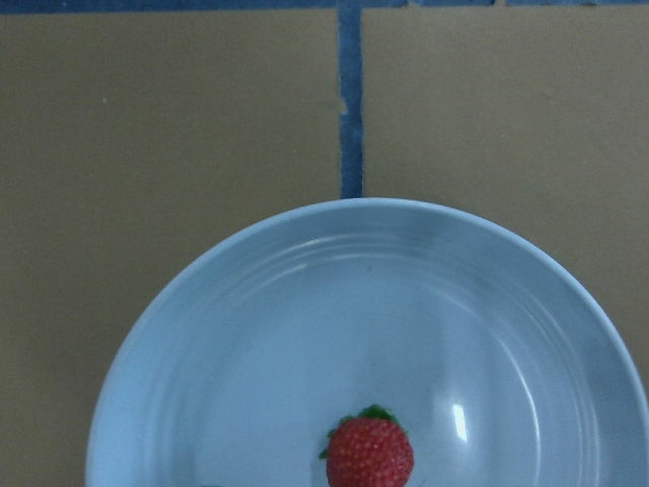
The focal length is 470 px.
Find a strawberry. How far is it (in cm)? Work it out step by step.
Pixel: (371, 453)
Opposite edges: (327, 445), (411, 445)
Apparent size = 411 − 327 = 84 px
Actual size ≈ 3.3 cm
Depth = focal length × actual size ÷ apparent size = 470 × 3.3 ÷ 84 = 18.5 cm
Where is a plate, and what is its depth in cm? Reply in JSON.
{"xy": [203, 334], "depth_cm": 17.5}
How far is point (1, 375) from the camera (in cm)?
18.7
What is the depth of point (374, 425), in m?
0.180
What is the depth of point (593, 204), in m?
0.190
